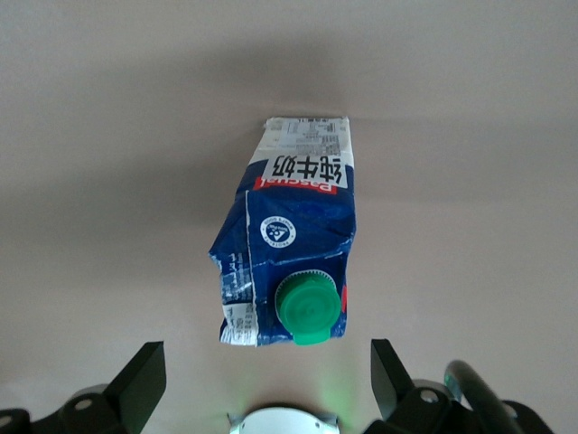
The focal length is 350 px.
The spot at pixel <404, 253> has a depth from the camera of 39.0 centimetres.
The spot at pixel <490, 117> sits 30.7 centimetres from the camera.
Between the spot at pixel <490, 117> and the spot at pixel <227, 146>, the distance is 24.1 centimetres.
